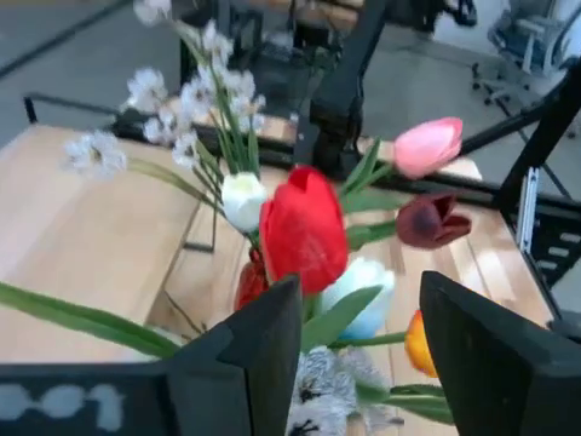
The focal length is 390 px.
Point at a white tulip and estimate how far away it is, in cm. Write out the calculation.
Pixel: (245, 193)
Edges: (244, 172), (244, 231)
Apparent span = 231 - 172 = 59 px
Physical span: about 4.4 cm
Depth = focal length * physical span / apparent span = 390 * 4.4 / 59 = 29.1 cm
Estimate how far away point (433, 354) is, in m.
0.096
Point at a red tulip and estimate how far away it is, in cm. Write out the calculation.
Pixel: (304, 242)
Edges: (261, 239), (341, 223)
Apparent span = sqrt((341 - 261)^2 + (239 - 223)^2) = 82 px
Physical span: about 3.1 cm
Depth = focal length * physical span / apparent span = 390 * 3.1 / 82 = 14.7 cm
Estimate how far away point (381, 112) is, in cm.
319.6
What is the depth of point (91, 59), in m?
2.597
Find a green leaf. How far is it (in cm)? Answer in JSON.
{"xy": [322, 328], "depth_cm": 16.6}
